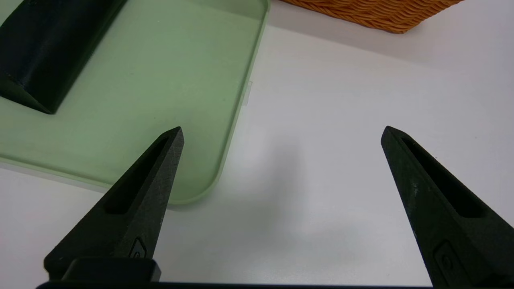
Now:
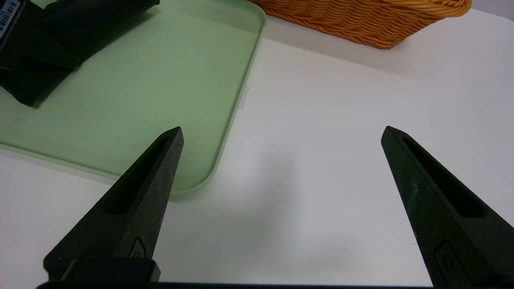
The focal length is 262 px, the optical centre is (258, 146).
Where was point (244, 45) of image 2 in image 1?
[246, 33]
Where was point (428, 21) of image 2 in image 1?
[449, 2]
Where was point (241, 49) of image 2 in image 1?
[243, 38]
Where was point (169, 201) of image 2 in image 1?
[172, 210]
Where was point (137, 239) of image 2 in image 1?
on the gripper
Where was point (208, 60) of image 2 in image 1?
[207, 51]
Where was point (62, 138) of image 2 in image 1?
[54, 145]
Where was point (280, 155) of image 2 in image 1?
[287, 156]
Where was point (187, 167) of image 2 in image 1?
[189, 172]
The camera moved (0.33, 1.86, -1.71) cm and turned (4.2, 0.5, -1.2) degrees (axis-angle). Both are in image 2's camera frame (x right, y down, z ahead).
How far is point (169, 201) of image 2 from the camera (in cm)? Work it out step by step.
Match in image 1: (172, 210)
Lens distortion: small
Corrected for the turn = (172, 210) rotated by (-4.2, -0.5, 1.2) degrees = (166, 229)
Disparity in y = 229 − 201 = 28 px
Pixels from centre = 229 − 146 = 83 px
Depth = (focal length × move down − pixels from centre × move ahead) / disparity = (262 × 1.86 − 83 × (-1.71)) / 28 = (487.32 − (-141.93)) / 28 = 629.25 / 28 = 22.5 cm
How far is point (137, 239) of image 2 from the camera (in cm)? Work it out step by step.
Match in image 1: it moves with the camera, so can't triangulate
Depth ≈ 7.3 cm
